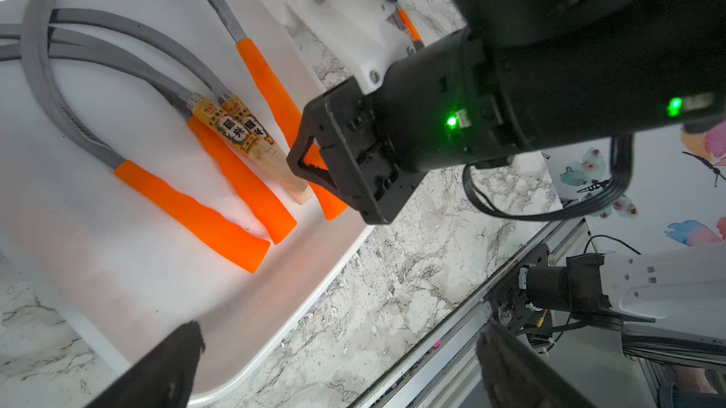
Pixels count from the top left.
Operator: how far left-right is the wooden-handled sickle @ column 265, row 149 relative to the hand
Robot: 6.6 cm left.
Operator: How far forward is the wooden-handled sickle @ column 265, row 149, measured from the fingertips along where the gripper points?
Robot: 19.5 cm.
